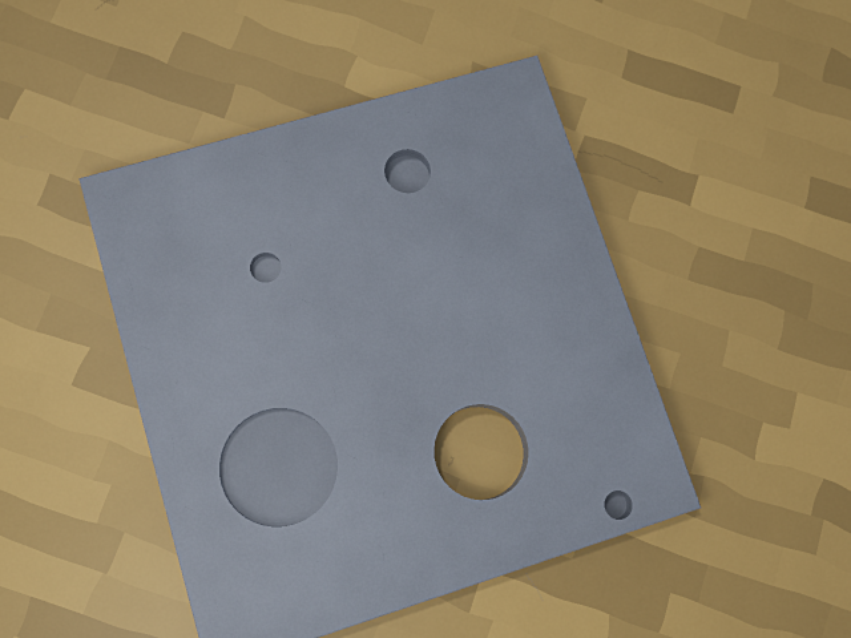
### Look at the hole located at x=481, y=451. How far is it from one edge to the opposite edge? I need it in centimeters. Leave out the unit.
4

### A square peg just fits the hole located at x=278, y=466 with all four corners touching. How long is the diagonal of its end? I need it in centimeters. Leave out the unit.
4

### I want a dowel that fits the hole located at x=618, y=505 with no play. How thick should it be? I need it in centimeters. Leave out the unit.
1

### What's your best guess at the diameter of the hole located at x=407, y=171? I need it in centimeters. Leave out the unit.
2

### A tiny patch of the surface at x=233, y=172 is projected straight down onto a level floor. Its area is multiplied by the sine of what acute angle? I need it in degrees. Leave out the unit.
90

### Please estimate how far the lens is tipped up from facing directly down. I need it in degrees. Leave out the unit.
11

